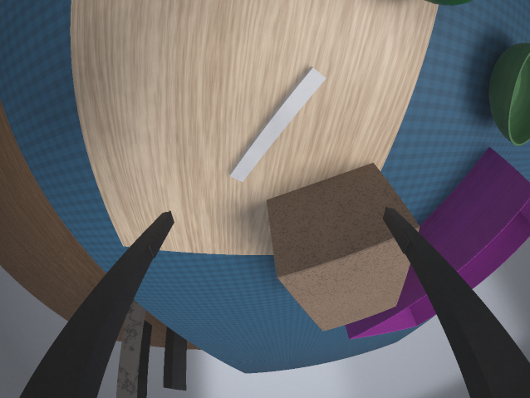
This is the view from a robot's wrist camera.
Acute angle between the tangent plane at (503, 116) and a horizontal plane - 87 degrees
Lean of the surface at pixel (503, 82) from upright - 9 degrees
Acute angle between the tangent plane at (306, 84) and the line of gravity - 89 degrees
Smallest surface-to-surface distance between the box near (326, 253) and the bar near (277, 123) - 3.0 centimeters
